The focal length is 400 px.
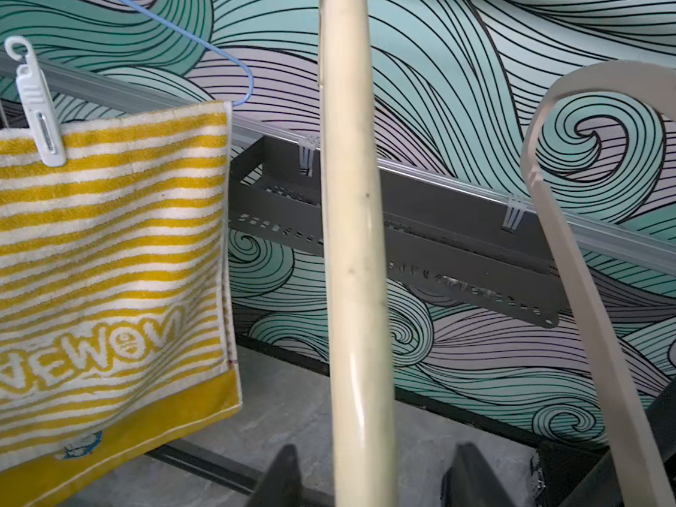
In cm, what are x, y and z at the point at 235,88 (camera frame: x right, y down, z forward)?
(-13.9, -21.3, 56.3)

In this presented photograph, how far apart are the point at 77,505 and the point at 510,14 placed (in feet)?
2.472

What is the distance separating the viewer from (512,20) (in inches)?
16.47

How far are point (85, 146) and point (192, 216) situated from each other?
0.091 m

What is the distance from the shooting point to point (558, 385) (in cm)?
64.6

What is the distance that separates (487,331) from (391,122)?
0.343 m

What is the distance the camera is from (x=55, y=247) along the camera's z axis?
0.312 metres

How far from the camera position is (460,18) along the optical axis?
434 mm

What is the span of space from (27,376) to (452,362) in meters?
0.566

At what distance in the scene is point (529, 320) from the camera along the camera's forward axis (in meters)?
0.423

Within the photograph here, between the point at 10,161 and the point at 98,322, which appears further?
the point at 98,322

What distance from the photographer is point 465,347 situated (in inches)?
26.08

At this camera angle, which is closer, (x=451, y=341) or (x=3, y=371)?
(x=3, y=371)

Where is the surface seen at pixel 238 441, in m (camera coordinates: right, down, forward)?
(-0.146, 0.262, 0.630)

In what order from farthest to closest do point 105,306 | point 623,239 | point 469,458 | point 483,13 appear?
point 623,239 > point 483,13 > point 105,306 > point 469,458

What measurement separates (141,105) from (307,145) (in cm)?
26.6

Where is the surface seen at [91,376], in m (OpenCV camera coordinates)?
(-0.229, 0.107, 0.404)

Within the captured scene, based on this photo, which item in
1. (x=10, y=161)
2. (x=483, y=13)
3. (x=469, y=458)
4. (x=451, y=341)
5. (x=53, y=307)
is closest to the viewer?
(x=469, y=458)

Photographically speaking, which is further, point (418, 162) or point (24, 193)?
point (418, 162)

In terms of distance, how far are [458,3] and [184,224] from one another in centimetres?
35.9

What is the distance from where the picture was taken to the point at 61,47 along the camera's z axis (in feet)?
2.002

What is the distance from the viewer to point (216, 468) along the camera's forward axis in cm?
58.3

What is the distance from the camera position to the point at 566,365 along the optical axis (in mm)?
622
